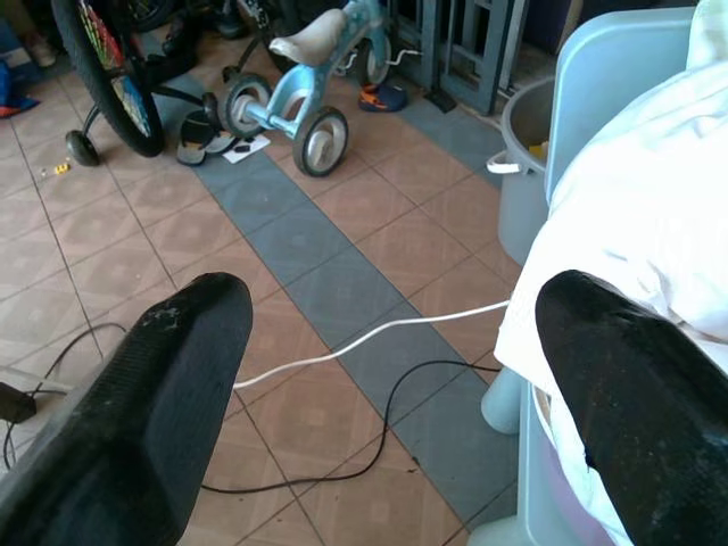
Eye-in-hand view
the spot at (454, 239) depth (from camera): 103 centimetres.
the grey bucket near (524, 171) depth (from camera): 76 centimetres.
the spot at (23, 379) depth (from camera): 91 centimetres.
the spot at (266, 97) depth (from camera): 122 centimetres.
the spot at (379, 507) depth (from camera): 74 centimetres.
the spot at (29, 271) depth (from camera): 107 centimetres.
